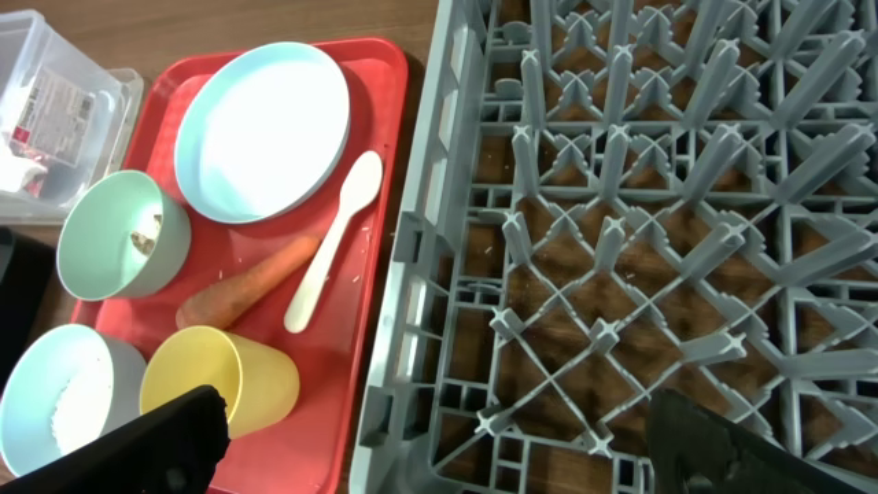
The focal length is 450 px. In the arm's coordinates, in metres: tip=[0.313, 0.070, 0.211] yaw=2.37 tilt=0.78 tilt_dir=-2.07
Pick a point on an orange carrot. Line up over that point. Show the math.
Orange carrot: at (224, 301)
Spot straight below the gripper: (516, 397)
Error right in the image ~ -0.222 m
Error up in the image ~ 0.067 m
Image right, in the arm's axes = (cos(yaw), sin(yaw)) = (cos(2.37), sin(2.37)) = (-0.717, 0.697)
Image up, in the arm's axes = (-sin(yaw), cos(yaw)) = (-0.697, -0.717)
Move = error right * image right + error up * image up = -0.222 * (-0.717, 0.697) + 0.067 * (-0.697, -0.717) = (0.112, -0.203) m
New position = tip + move = (0.313, 0.070) + (0.112, -0.203) = (0.425, -0.133) m
Distance to move = sqrt(0.112**2 + (-0.203)**2) = 0.232 m
Lined up before the move (within 0.02 m)? 0.232 >= 0.02, so no
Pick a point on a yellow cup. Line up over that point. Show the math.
Yellow cup: at (206, 356)
Spot straight below the gripper: (516, 397)
Error right in the image ~ -0.204 m
Error up in the image ~ 0.023 m
Image right, in the arm's axes = (cos(yaw), sin(yaw)) = (cos(2.37), sin(2.37)) = (-0.717, 0.697)
Image up, in the arm's axes = (-sin(yaw), cos(yaw)) = (-0.697, -0.717)
Move = error right * image right + error up * image up = -0.204 * (-0.717, 0.697) + 0.023 * (-0.697, -0.717) = (0.130, -0.159) m
New position = tip + move = (0.313, 0.070) + (0.130, -0.159) = (0.443, -0.089) m
Distance to move = sqrt(0.130**2 + (-0.159)**2) = 0.205 m
Lined up before the move (within 0.02 m)? 0.205 >= 0.02, so no
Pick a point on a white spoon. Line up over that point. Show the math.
White spoon: at (361, 185)
Spot straight below the gripper: (516, 397)
Error right in the image ~ -0.118 m
Error up in the image ~ 0.163 m
Image right, in the arm's axes = (cos(yaw), sin(yaw)) = (cos(2.37), sin(2.37)) = (-0.717, 0.697)
Image up, in the arm's axes = (-sin(yaw), cos(yaw)) = (-0.697, -0.717)
Move = error right * image right + error up * image up = -0.118 * (-0.717, 0.697) + 0.163 * (-0.697, -0.717) = (-0.029, -0.199) m
New position = tip + move = (0.313, 0.070) + (-0.029, -0.199) = (0.284, -0.129) m
Distance to move = sqrt((-0.029)**2 + (-0.199)**2) = 0.201 m
Lined up before the move (within 0.02 m)? 0.201 >= 0.02, so no
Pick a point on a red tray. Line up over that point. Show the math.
Red tray: at (284, 459)
Spot straight below the gripper: (516, 397)
Error right in the image ~ -0.172 m
Error up in the image ~ -0.046 m
Image right, in the arm's axes = (cos(yaw), sin(yaw)) = (cos(2.37), sin(2.37)) = (-0.717, 0.697)
Image up, in the arm's axes = (-sin(yaw), cos(yaw)) = (-0.697, -0.717)
Move = error right * image right + error up * image up = -0.172 * (-0.717, 0.697) + (-0.046) * (-0.697, -0.717) = (0.155, -0.087) m
New position = tip + move = (0.313, 0.070) + (0.155, -0.087) = (0.468, -0.017) m
Distance to move = sqrt(0.155**2 + (-0.087)**2) = 0.178 m
Lined up before the move (within 0.02 m)? 0.178 >= 0.02, so no
